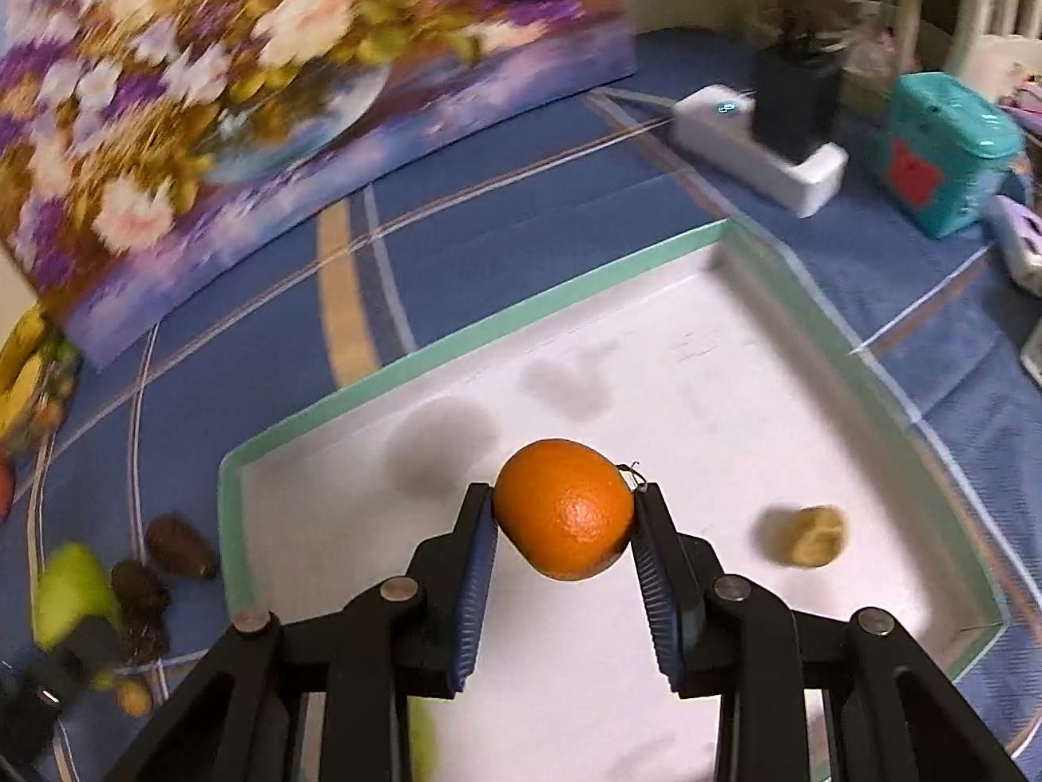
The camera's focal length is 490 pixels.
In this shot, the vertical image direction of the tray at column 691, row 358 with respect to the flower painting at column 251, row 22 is down.
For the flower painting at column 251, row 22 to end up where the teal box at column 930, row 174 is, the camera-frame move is 44.3 centimetres right, 13.0 centimetres down and 1.6 centimetres back.
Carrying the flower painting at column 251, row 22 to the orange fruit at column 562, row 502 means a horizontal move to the right in the frame.
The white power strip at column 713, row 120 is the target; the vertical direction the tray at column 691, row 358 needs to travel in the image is up.
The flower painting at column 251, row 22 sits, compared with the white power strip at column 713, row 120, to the left in the photo.
